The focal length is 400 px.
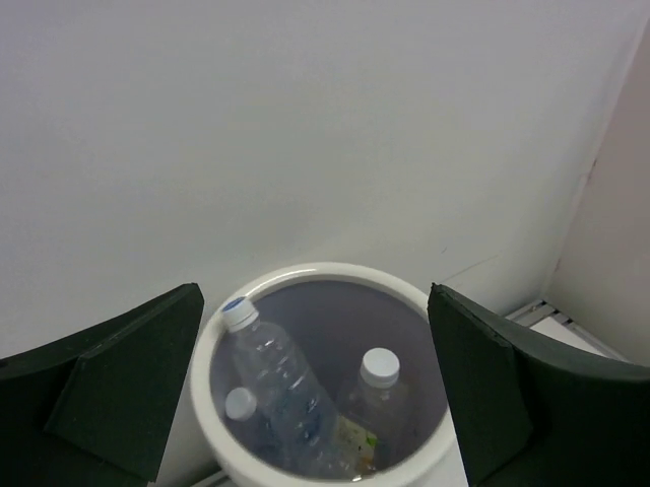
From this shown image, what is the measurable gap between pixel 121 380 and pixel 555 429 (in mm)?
92

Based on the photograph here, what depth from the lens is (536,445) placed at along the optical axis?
0.236 ft

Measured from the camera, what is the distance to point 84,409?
8.0 centimetres

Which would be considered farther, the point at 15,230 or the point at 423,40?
the point at 423,40

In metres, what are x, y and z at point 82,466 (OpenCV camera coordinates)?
(-0.050, 0.045, 0.080)

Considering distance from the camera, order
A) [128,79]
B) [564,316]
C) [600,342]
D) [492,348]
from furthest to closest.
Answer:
1. [564,316]
2. [600,342]
3. [128,79]
4. [492,348]

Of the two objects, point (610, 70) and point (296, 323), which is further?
point (610, 70)

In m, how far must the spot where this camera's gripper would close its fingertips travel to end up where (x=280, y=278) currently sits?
0.30

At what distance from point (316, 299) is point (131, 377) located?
0.38 m

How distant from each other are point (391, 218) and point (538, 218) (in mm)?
350

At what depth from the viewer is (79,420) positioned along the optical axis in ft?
0.26

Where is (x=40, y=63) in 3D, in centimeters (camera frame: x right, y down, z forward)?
(-19.4, -12.2, 26.5)

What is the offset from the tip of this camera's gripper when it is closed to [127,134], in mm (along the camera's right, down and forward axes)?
(-153, -106, 164)

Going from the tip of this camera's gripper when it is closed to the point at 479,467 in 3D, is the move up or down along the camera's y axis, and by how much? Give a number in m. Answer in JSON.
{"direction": "down", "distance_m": 0.038}

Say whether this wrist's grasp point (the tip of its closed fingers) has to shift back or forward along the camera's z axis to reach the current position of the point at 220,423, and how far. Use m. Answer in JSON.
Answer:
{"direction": "forward", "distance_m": 0.168}

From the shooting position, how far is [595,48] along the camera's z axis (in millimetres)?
553

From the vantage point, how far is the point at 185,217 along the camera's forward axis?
0.37m

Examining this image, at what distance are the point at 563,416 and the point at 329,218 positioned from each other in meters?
0.41

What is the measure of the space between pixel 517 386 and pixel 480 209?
1.855 feet

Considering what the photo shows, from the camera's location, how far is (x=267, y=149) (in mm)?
382

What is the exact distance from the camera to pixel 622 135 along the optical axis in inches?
25.51

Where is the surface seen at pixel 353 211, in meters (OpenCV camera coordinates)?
(0.030, -0.039, 0.477)

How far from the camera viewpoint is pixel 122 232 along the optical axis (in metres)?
0.35

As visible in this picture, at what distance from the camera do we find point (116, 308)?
0.38 meters

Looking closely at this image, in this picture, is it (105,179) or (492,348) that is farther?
(105,179)

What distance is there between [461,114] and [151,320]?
1.540 feet

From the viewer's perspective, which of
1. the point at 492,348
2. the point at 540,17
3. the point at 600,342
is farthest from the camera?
the point at 600,342
